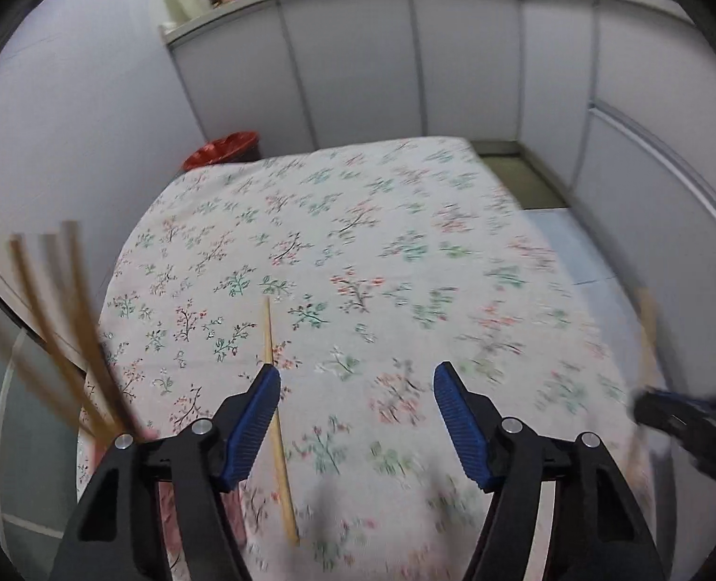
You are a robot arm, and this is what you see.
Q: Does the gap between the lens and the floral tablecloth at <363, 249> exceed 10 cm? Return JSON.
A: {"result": true}
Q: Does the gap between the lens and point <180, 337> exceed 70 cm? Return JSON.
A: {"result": false}
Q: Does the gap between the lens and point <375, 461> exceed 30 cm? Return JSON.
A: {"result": false}
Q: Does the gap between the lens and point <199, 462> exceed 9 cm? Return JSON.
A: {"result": false}
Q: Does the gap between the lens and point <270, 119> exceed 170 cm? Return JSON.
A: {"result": false}
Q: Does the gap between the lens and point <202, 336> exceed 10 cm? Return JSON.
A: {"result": true}
